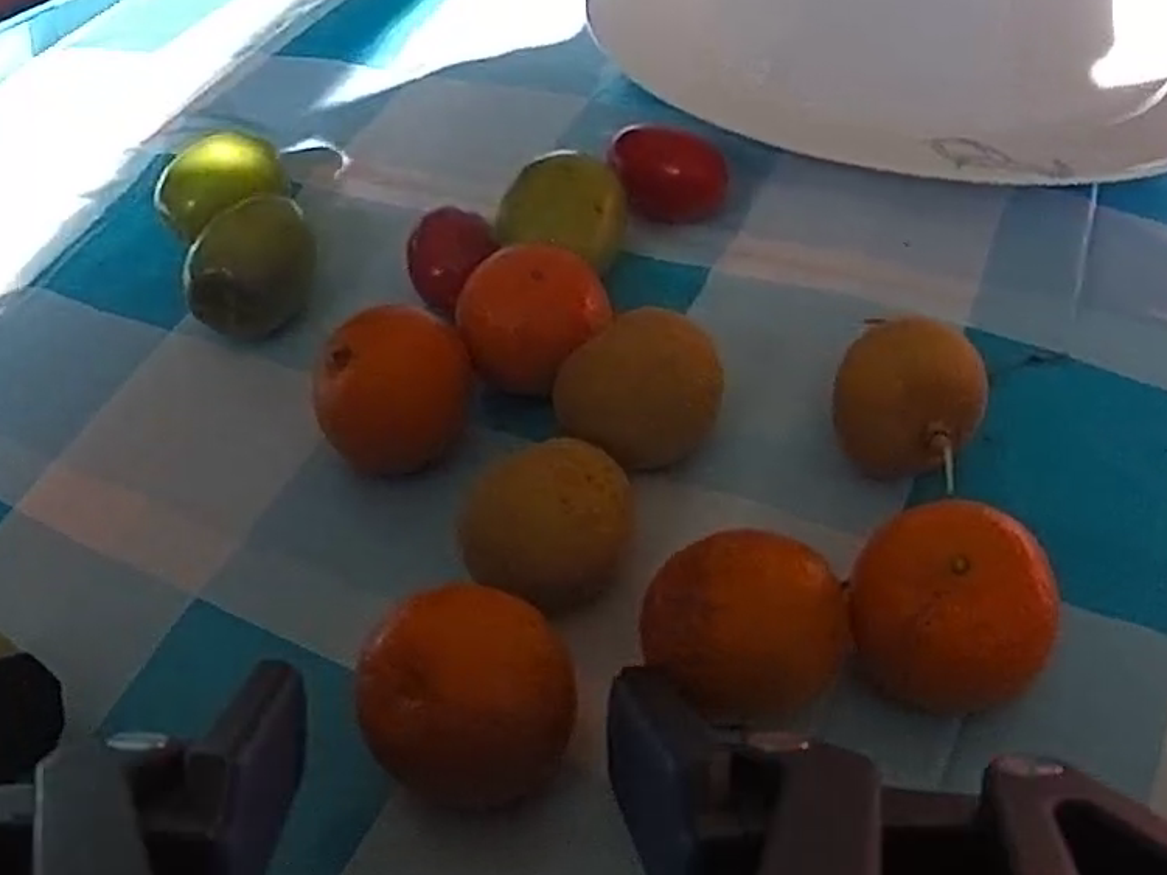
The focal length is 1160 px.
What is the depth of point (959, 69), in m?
0.282
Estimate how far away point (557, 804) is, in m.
0.173
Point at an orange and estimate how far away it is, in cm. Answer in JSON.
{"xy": [468, 697], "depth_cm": 16.1}
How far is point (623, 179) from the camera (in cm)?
25.8
